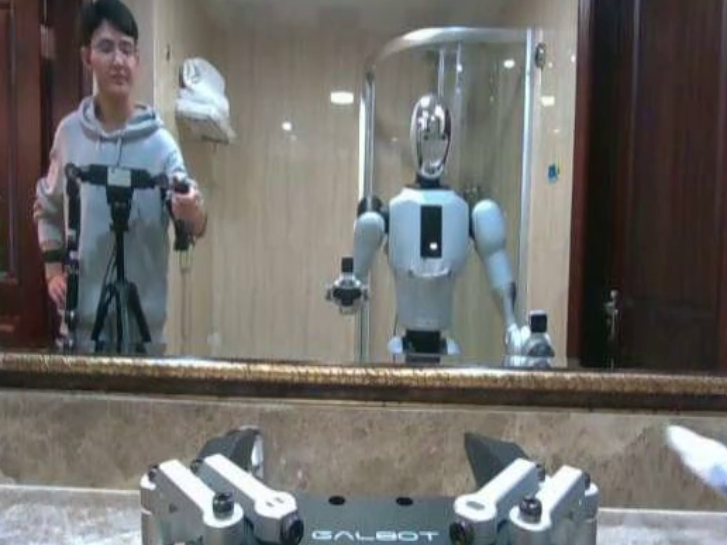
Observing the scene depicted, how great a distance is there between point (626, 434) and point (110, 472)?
1.440 ft

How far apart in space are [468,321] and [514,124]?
41.4cm

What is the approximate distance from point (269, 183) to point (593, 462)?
3.575 feet

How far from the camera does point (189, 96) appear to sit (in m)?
1.92

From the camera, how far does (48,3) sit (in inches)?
59.52

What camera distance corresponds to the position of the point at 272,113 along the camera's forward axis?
2.33 meters

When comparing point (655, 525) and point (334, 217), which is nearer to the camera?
point (655, 525)

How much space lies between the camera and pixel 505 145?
50.16 inches

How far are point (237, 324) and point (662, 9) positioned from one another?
107.8 cm

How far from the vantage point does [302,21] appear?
7.724 ft

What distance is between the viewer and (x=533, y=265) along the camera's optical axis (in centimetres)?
104.2

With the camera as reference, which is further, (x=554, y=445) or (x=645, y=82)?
(x=645, y=82)

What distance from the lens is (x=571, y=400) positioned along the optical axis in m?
0.39

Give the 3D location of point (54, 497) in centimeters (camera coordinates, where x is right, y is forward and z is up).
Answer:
(-25.7, 36.1, -14.0)

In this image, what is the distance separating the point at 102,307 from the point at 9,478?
0.35m

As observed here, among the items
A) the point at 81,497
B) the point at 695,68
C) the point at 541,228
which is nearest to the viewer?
the point at 81,497

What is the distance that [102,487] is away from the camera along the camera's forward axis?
1.230 feet

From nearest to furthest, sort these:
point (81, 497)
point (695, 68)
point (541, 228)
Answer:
point (81, 497), point (695, 68), point (541, 228)

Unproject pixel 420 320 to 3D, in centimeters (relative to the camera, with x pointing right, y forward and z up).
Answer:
(9.2, 74.5, -5.9)

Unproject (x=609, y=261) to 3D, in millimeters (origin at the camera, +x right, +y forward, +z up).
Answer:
(445, 856, 14)

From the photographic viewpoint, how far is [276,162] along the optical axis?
1.34m

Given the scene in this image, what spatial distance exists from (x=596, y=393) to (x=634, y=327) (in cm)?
48.0

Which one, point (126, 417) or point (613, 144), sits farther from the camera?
point (613, 144)
